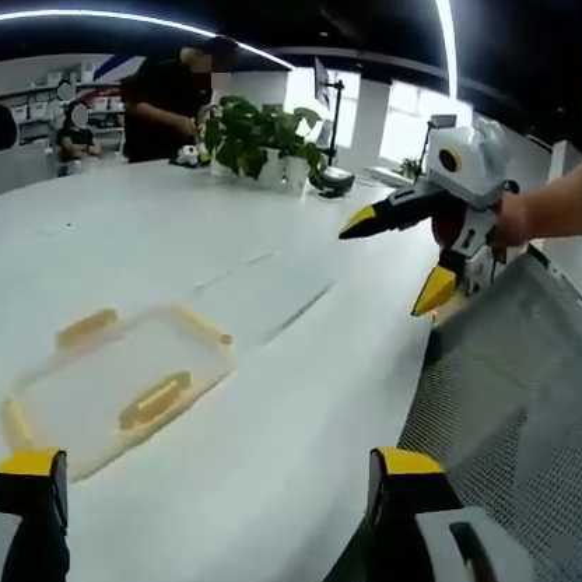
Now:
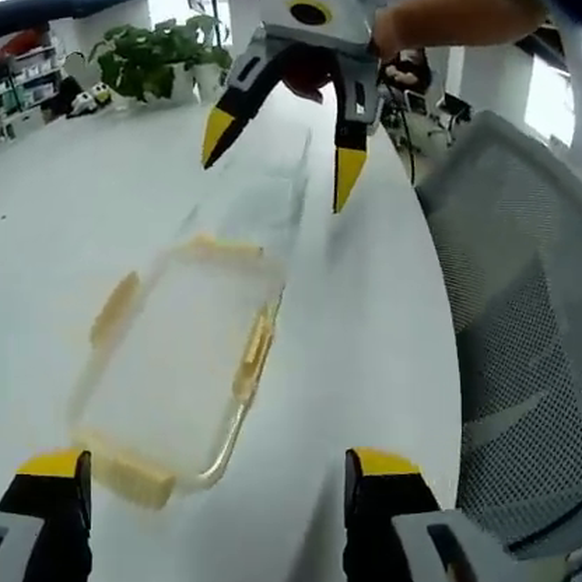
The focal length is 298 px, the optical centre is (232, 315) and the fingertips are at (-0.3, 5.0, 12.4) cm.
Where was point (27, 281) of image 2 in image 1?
[51, 281]
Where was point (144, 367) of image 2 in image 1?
[85, 380]
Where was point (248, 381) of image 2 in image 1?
[139, 424]
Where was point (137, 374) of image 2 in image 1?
[77, 382]
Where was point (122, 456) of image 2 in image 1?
[29, 428]
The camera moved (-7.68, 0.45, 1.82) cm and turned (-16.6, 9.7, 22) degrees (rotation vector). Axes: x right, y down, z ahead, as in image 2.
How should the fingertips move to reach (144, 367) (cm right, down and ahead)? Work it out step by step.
Match in image 1: (85, 380)
Lens distortion: too large to triangulate
Estimated depth: about 18.8 cm
Right of the camera: about -5.8 cm
Down from the camera: about 3.4 cm
From the fingertips = (right, down, depth) - fingertips = (-5.8, 3.4, 18.8) - (-0.3, 5.0, 12.4) = (-5.5, -1.6, 6.4) cm
Between the fingers? no
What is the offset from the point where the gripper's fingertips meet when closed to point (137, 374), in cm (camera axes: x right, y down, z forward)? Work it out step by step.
Match in image 1: (77, 382)
Lens distortion: too large to triangulate
Estimated depth: about 18.5 cm
Right of the camera: about -6.2 cm
Down from the camera: about 3.8 cm
From the fingertips = (right, down, depth) - fingertips = (-6.2, 3.8, 18.5) - (-0.3, 5.0, 12.4) = (-5.9, -1.2, 6.1) cm
Between the fingers? no
